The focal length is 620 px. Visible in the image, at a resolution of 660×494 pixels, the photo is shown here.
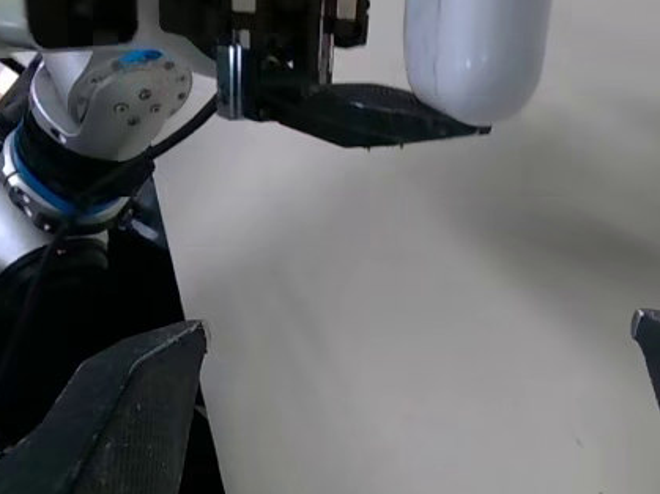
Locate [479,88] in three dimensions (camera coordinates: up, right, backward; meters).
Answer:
(0.029, 0.028, -0.113)

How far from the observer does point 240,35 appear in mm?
174

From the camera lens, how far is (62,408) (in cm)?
7.0

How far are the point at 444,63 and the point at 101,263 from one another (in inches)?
13.67

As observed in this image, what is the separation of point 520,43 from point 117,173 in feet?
0.948

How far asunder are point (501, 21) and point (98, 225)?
33.6 cm

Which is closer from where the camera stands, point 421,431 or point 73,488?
point 73,488

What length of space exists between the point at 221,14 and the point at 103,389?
12.9 centimetres

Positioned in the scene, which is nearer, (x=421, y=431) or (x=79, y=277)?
(x=421, y=431)

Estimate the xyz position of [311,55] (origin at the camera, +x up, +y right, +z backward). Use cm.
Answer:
(5.5, -0.5, -18.1)

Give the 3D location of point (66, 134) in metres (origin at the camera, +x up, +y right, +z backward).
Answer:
(0.058, -0.134, -0.326)

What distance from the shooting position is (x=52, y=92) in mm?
321

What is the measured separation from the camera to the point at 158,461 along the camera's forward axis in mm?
78

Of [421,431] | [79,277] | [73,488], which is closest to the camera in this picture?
[73,488]

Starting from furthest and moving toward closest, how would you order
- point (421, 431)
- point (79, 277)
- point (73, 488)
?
point (79, 277), point (421, 431), point (73, 488)

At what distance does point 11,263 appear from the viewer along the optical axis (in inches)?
14.89

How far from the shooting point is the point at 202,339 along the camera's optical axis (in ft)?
0.326

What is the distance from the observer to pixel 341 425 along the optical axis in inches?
11.19

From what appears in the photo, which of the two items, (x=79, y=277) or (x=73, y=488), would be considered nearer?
(x=73, y=488)

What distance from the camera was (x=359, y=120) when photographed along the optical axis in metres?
0.166

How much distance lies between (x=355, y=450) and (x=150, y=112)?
20.3 centimetres

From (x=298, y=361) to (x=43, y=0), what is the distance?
21.5 cm

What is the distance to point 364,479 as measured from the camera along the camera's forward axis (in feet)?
0.851
